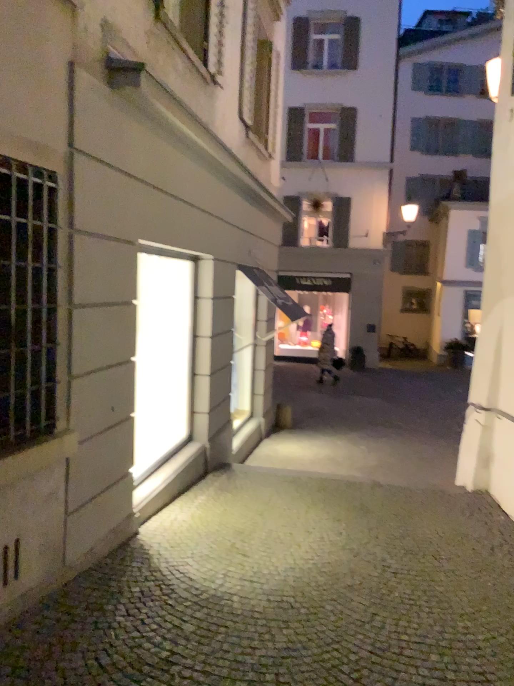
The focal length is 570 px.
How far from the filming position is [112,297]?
3.54 metres

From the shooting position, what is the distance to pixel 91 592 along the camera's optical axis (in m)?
3.18

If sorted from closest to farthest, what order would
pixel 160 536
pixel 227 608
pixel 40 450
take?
1. pixel 40 450
2. pixel 227 608
3. pixel 160 536

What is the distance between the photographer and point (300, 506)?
16.4 ft

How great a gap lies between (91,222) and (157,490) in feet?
8.04

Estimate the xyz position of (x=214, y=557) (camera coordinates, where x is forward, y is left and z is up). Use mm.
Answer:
(3854, 282, -1498)

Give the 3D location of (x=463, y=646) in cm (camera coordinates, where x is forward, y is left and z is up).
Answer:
(297, -108, -162)

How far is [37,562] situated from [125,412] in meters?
1.10

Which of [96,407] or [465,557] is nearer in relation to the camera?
[96,407]

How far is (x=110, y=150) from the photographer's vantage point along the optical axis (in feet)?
11.0

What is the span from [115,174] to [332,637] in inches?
114

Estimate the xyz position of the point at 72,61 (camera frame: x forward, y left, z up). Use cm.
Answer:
(296, 96, 142)

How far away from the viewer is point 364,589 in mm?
3559

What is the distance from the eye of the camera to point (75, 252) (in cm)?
307

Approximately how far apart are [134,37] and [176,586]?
3425mm

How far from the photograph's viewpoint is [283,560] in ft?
12.8

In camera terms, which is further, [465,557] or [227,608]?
[465,557]

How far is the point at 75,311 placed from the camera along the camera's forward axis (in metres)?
3.11

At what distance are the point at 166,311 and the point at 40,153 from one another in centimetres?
205

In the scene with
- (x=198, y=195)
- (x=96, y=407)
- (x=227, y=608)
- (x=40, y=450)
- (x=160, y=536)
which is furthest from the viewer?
(x=198, y=195)

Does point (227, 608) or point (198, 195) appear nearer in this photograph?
point (227, 608)

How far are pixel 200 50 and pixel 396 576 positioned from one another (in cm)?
438

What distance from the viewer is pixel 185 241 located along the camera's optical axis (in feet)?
15.5
